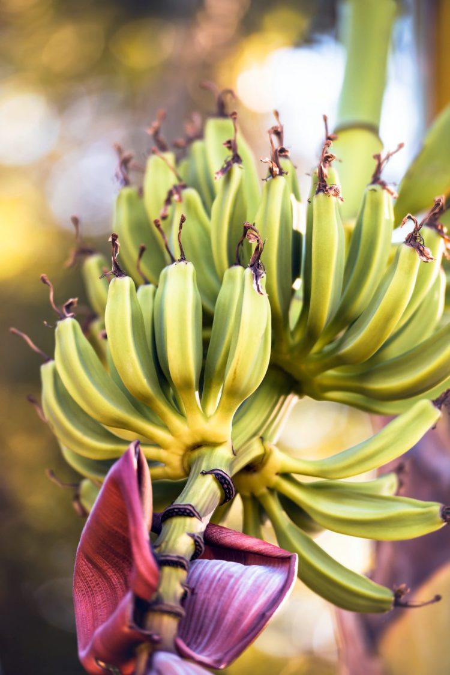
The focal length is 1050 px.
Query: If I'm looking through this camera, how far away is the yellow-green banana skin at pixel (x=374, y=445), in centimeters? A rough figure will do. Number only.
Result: 70
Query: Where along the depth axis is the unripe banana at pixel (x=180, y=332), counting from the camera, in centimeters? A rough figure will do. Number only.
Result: 67
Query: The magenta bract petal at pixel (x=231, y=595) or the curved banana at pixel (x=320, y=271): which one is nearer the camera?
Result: magenta bract petal
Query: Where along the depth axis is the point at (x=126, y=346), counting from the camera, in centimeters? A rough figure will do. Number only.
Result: 67
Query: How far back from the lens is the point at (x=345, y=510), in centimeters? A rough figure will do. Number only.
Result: 70
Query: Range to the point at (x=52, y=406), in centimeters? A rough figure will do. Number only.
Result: 74
